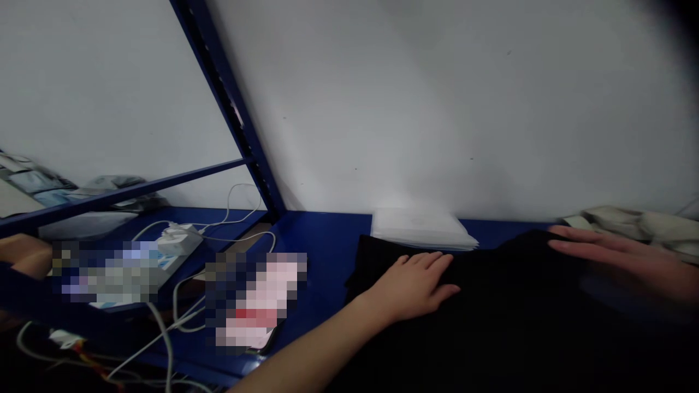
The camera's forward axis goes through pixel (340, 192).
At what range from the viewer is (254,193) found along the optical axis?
0.553 m

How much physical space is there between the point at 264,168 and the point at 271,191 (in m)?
0.090

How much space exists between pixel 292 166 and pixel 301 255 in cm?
28.7

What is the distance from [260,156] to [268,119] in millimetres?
117

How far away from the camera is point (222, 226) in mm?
498

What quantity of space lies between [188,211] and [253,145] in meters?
0.544

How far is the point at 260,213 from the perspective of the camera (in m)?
0.525

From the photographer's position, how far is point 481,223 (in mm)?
388

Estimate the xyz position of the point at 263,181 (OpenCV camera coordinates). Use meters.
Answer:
(-0.214, -0.041, 0.469)

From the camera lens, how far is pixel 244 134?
40.1 centimetres

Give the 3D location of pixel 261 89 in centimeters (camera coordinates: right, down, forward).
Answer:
(-16.5, -28.2, 35.0)

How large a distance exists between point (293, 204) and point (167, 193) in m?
0.501

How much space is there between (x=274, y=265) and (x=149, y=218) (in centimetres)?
74.5

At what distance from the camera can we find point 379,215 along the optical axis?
0.436m

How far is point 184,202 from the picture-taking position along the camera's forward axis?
0.630 meters

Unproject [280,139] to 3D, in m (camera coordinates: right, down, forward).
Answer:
(-0.147, -0.171, 0.409)

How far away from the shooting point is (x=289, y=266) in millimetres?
334

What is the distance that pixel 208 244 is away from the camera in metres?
0.433
